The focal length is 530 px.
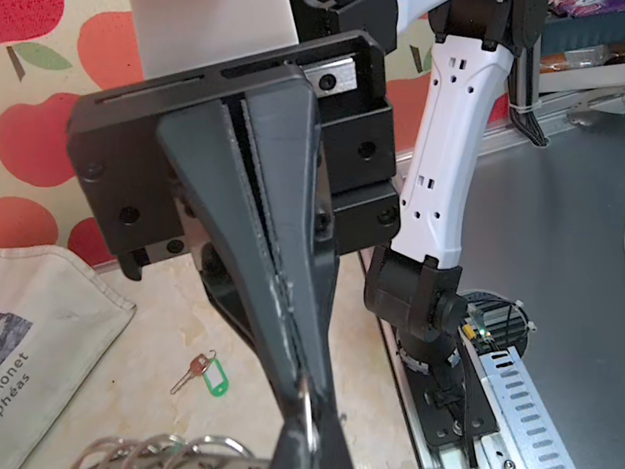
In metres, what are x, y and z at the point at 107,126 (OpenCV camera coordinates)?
(-0.057, -0.029, 0.145)

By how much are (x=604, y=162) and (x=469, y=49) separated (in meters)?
0.37

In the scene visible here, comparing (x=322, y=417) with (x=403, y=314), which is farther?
(x=403, y=314)

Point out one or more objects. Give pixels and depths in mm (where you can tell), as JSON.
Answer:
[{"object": "green tag", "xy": [219, 382], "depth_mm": 643}, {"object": "single small wire ring", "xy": [305, 410]}]

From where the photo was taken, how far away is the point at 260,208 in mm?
130

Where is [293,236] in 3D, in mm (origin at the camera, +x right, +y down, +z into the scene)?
(-4, 0, 122)

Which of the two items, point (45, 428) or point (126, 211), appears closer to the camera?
point (126, 211)

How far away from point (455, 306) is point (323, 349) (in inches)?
16.48

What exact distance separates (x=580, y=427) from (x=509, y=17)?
0.36 metres

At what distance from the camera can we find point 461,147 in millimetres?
468

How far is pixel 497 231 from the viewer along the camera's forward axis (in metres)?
0.69

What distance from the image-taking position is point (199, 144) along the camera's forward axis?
5.40 inches

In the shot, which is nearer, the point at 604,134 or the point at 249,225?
the point at 249,225

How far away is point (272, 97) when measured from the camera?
0.14 meters

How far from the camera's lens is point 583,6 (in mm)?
734

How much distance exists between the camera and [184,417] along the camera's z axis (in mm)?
625

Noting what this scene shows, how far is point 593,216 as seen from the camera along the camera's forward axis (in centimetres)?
66.6

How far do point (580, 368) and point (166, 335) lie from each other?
47.8 centimetres
